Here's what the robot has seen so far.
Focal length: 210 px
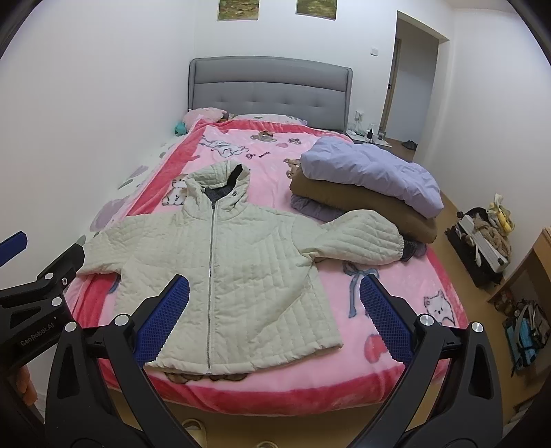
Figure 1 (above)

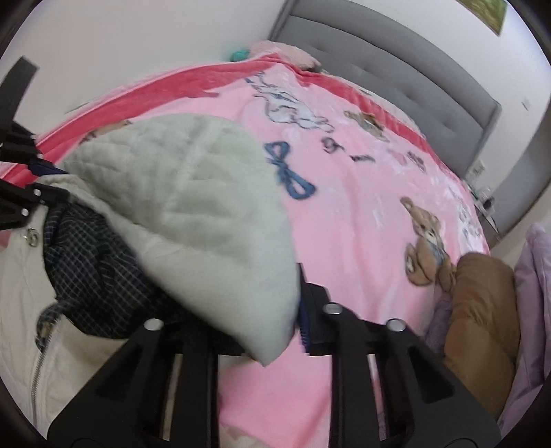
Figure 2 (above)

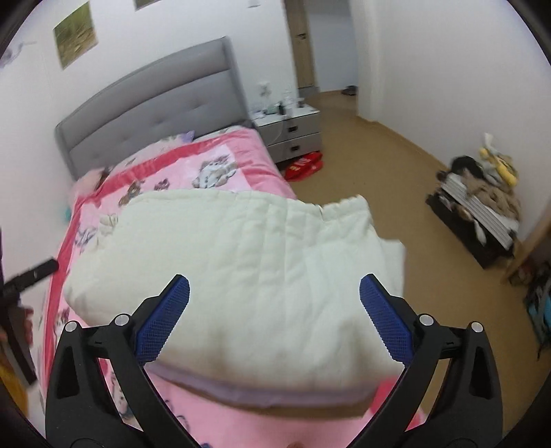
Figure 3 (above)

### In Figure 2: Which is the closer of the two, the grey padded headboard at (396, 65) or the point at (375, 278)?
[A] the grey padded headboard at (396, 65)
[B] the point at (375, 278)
[B]

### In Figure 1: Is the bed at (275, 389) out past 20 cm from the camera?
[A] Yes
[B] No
[A]

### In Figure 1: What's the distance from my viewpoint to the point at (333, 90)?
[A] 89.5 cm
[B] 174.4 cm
[B]

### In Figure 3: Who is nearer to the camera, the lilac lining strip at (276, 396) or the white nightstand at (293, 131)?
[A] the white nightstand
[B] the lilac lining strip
[B]

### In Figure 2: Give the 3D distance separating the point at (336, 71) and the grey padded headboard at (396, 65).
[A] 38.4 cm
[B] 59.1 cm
[A]

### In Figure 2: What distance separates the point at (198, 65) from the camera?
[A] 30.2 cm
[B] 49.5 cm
[B]

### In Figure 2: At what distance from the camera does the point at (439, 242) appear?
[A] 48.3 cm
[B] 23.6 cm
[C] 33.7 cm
[C]

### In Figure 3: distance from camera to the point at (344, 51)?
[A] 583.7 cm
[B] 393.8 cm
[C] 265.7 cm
[C]

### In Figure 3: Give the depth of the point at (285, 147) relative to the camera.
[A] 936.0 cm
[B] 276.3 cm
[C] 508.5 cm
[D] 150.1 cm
[D]

